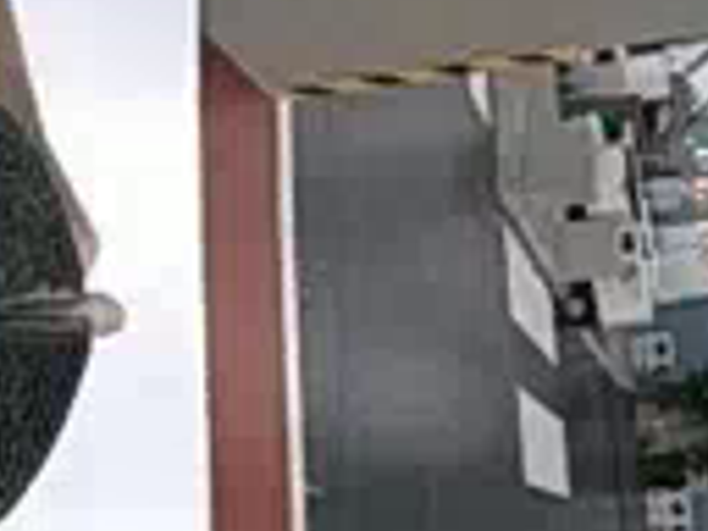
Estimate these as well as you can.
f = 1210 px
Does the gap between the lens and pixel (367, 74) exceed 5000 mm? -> no
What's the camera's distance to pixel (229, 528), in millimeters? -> That's 2643 mm.
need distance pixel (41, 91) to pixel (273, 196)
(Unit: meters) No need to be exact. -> Around 2.70 m, point to point.
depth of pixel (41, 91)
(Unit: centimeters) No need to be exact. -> 43 cm or so.
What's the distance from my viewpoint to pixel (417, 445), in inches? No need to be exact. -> I'd estimate 170 in.
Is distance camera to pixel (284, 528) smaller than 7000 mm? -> yes
